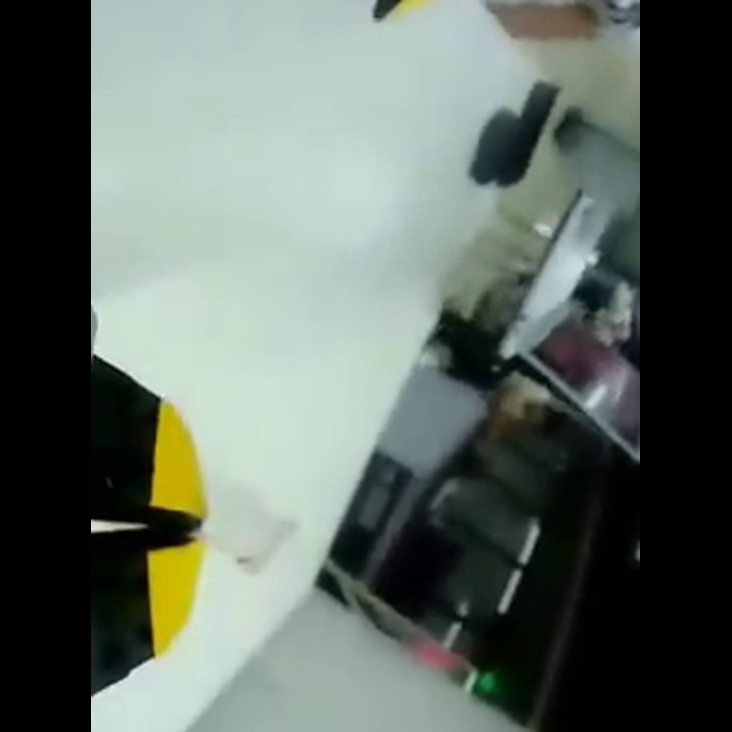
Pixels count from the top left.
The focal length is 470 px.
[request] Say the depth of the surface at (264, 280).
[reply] I'd estimate 34 centimeters.
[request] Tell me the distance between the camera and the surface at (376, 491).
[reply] Approximately 239 centimeters.
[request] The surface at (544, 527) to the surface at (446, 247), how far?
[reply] approx 364 centimeters
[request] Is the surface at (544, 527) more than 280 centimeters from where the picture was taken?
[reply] Yes
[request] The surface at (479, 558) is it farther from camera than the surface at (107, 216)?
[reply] Yes
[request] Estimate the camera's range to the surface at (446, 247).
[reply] Roughly 61 centimeters from the viewpoint.
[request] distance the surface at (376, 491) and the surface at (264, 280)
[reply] Around 217 centimeters, point to point.
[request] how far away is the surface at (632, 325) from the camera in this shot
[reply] The surface at (632, 325) sits about 365 centimeters away.
